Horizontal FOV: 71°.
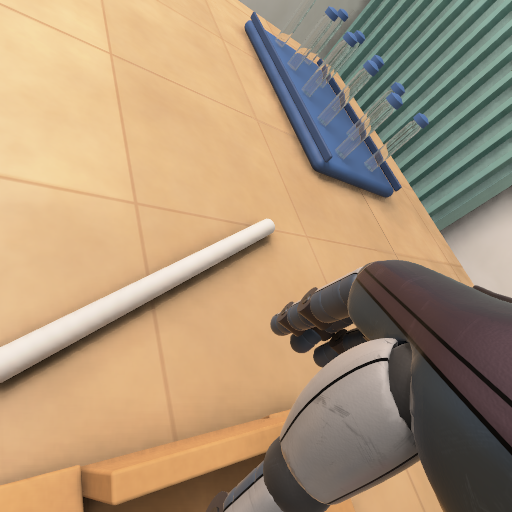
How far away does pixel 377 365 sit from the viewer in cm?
7.2

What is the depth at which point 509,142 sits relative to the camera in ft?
4.104

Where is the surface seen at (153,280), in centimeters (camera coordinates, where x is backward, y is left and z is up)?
(-28.9, 8.3, -2.0)

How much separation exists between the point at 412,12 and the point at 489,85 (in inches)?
20.10

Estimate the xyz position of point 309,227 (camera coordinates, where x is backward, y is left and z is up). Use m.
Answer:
(-0.526, -0.079, 0.042)

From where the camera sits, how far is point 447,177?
136.2 centimetres

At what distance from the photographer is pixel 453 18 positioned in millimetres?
1431

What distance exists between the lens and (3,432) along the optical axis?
0.196 meters

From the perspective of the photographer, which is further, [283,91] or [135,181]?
[283,91]

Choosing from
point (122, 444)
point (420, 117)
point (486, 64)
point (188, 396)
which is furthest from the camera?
point (486, 64)

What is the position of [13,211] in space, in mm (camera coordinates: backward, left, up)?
(-268, 183, 34)

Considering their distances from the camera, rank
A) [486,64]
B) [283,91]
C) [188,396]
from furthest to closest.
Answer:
[486,64] → [283,91] → [188,396]

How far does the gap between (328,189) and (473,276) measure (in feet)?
3.617

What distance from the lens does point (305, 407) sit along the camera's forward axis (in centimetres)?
8.0

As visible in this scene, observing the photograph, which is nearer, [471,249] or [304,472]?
[304,472]

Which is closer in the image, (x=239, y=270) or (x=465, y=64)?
(x=239, y=270)

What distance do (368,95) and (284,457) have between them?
1.849 meters

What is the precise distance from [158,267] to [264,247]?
15.0cm

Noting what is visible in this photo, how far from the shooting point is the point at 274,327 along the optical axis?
0.581 ft

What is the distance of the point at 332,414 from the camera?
7.4 centimetres

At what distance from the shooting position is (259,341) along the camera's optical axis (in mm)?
345

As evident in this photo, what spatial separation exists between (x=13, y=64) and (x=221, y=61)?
0.405 meters

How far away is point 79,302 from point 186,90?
15.29 inches
